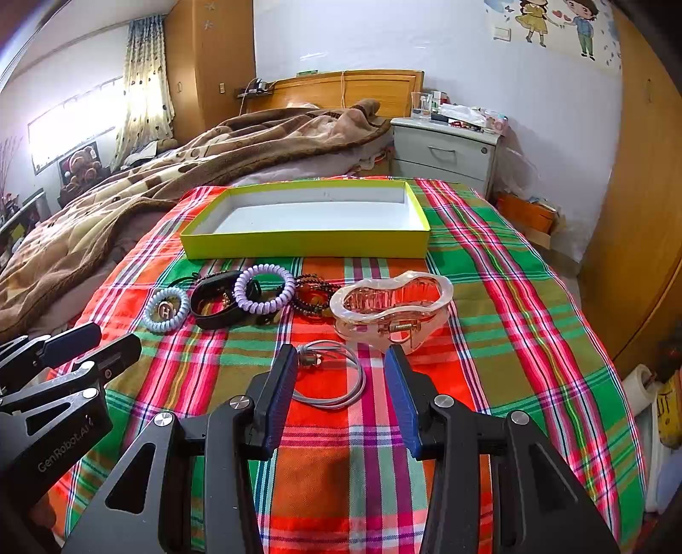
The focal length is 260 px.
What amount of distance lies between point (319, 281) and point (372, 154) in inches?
33.27

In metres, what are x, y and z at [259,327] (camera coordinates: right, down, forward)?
(-0.063, 0.032, 0.201)

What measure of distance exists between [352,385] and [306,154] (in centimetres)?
67.7

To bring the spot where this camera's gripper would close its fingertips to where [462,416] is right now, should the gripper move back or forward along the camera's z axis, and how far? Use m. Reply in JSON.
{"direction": "back", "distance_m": 0.062}

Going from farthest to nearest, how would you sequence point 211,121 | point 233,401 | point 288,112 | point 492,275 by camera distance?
1. point 211,121
2. point 288,112
3. point 492,275
4. point 233,401

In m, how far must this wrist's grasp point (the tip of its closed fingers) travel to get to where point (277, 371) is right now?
0.04

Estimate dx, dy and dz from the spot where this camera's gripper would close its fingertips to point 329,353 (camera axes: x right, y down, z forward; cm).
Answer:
(-0.8, 1.1, 5.3)

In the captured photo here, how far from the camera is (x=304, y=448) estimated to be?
0.13m

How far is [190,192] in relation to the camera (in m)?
0.45

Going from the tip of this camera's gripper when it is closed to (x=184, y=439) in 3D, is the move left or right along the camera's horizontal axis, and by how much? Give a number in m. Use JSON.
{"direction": "left", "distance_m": 0.050}

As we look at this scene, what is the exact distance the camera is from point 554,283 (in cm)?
22.7

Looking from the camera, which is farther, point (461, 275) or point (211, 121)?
point (211, 121)

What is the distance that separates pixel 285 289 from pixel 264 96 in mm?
2070

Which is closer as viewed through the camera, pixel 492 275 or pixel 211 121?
pixel 492 275

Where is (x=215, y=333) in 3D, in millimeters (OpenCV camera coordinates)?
(-101, 38, 197)

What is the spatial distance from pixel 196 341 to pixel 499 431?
0.682 ft

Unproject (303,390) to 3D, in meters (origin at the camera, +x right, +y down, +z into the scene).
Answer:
(-0.023, 0.067, 0.160)

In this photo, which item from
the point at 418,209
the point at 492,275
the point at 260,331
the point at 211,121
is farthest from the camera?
the point at 211,121

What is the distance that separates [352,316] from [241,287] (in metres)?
0.10

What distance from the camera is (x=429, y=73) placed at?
0.97 meters

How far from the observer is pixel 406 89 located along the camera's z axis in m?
1.01

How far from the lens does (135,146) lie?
1.62m

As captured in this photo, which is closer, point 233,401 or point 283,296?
point 233,401

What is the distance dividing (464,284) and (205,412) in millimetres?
242

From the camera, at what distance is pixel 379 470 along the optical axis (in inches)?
4.64

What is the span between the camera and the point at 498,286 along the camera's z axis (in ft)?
0.75

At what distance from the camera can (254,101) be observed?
1.65 meters
